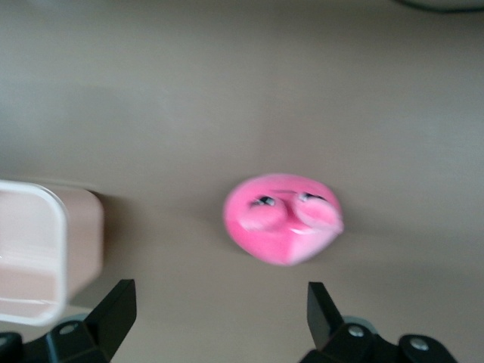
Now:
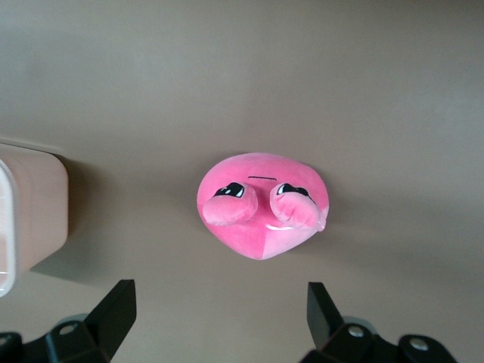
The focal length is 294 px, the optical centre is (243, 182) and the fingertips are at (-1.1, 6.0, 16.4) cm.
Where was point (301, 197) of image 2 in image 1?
[323, 202]
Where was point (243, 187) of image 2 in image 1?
[272, 198]
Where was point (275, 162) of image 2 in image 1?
[292, 179]
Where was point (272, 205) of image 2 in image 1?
[299, 211]
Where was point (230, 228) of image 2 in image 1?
[261, 236]
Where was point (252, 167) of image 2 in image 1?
[274, 184]
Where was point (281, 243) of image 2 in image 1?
[307, 247]
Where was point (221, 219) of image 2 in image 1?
[258, 224]
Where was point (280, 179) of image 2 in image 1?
[301, 192]
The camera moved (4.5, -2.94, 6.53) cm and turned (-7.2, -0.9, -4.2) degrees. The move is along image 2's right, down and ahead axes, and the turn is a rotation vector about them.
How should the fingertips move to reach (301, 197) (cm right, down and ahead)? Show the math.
Same point in image 1: (323, 202)
Lens distortion: small
With the camera's turn undone = (323, 202) rotated by (7.2, 0.9, 4.2) degrees = (327, 171)
Disparity in x = 327 - 301 = 26 px
Pixels from centre = 327 - 243 = 84 px
Depth = (focal length * move right - pixels from centre * move ahead) / disparity = (294 * 4.5 - 84 * 6.53) / 26 = (1323 - 548.52) / 26 = 774.48 / 26 = 29.8 cm
Right of the camera = (x - centre x) * depth / focal length = (301 - 243) * 29.8 / 294 = 5.9 cm
Down from the camera = (y - centre y) * depth / focal length = (197 - 182) * 29.8 / 294 = 1.5 cm
From the fingertips = (right, down, depth) - fingertips = (5.9, 1.5, 29.8) - (-1.1, 6.0, 16.4) = (7.0, -4.5, 13.4) cm
Would closing now pinch that exact spot? no
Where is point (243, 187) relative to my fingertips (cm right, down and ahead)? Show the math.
Same point in image 1: (272, 198)
Lens distortion: small
With the camera's turn undone = (272, 198) rotated by (7.2, 0.9, 4.2) degrees = (277, 163)
Disparity in x = 277 - 243 = 34 px
Pixels from centre = 277 - 243 = 34 px
Depth = (focal length * move right - pixels from centre * move ahead) / disparity = (294 * 4.5 - 34 * 6.53) / 34 = (1323 - 222.02) / 34 = 1100.98 / 34 = 32.4 cm
Right of the camera = (x - centre x) * depth / focal length = (243 - 243) * 32.4 / 294 = 0.0 cm
Down from the camera = (y - centre y) * depth / focal length = (187 - 182) * 32.4 / 294 = 0.6 cm
From the fingertips = (right, down, depth) - fingertips = (0.0, 0.6, 32.4) - (-1.1, 6.0, 16.4) = (1.1, -5.4, 16.0) cm
Would closing now pinch that exact spot? no
